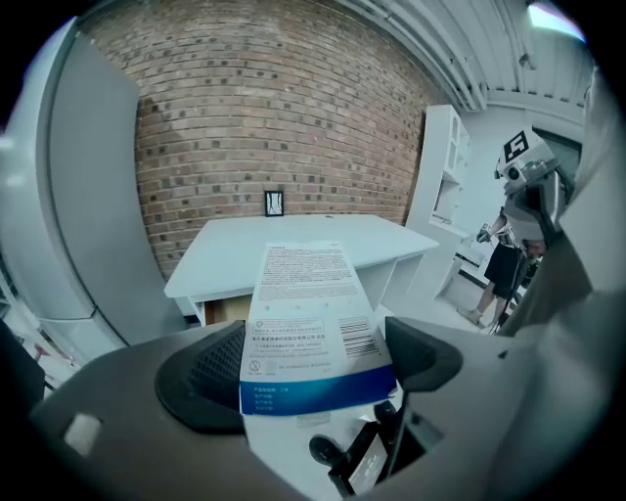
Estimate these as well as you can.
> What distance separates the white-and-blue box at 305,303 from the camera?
Roughly 9.8 cm
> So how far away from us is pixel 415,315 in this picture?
Roughly 112.5 cm
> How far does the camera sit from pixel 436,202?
Roughly 157.8 cm
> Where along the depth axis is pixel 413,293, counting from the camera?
Roughly 142.2 cm
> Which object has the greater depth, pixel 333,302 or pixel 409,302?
Pixel 409,302
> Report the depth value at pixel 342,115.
Roughly 77.5 cm
